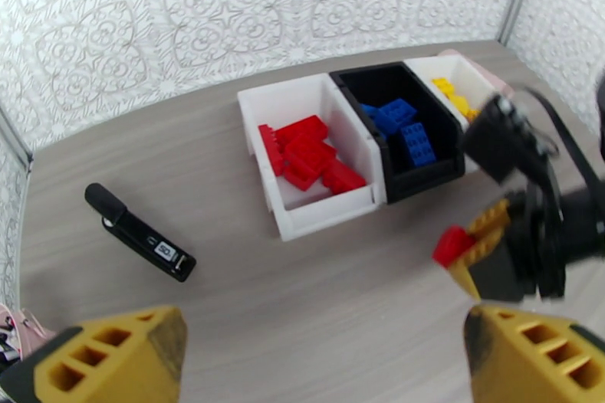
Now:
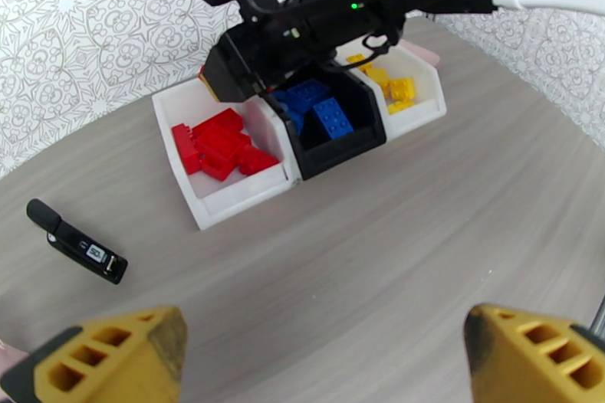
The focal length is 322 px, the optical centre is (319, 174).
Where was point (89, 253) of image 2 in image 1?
[157, 250]
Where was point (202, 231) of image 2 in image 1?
[284, 242]
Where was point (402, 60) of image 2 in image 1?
[481, 89]
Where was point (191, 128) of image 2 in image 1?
[274, 130]
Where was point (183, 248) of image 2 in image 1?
[258, 255]
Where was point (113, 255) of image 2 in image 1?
[183, 254]
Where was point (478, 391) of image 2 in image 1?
on the gripper
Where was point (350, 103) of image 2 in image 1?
[435, 130]
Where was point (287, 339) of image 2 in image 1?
[353, 354]
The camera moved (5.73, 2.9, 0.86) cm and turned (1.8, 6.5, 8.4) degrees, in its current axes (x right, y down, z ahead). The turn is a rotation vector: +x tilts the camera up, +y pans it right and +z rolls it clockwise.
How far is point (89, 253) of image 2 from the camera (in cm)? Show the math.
Same point in image 1: (157, 250)
Lens distortion: too large to triangulate
Depth ≈ 25.3 cm
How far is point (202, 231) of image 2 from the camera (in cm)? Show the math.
Same point in image 1: (284, 242)
Lens distortion: too large to triangulate
Depth ≈ 32.7 cm
